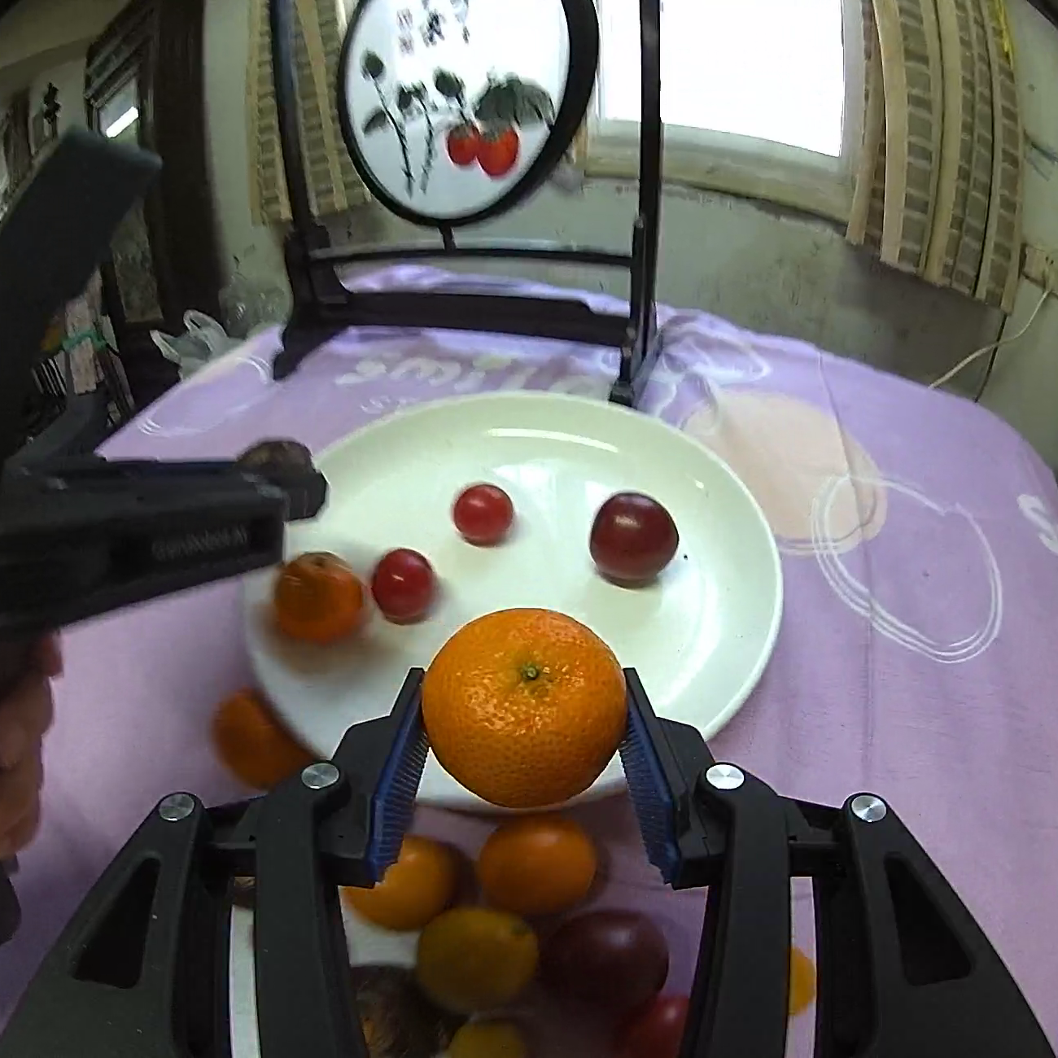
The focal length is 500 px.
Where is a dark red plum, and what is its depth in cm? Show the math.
Pixel: (634, 538)
Opposite edges: (605, 578), (658, 502)
Span in the image = √((658 − 605)² + (578 − 502)²) = 93 px
Real span ≈ 4.2 cm
Distance from the camera = focal length × real span / span in the image = 500 × 4.2 / 93 = 22.6 cm
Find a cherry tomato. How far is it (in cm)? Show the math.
Pixel: (402, 583)
Opposite edges: (387, 552), (421, 620)
Span in the image = √((421 − 387)² + (620 − 552)²) = 76 px
Real span ≈ 3.3 cm
Distance from the camera = focal length × real span / span in the image = 500 × 3.3 / 76 = 21.7 cm
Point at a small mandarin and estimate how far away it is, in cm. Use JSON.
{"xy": [319, 595], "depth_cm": 19.7}
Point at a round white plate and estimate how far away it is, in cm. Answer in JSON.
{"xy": [734, 570], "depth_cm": 22.6}
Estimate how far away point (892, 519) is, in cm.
25.4
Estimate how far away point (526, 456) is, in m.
0.30
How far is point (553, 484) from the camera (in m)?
0.29
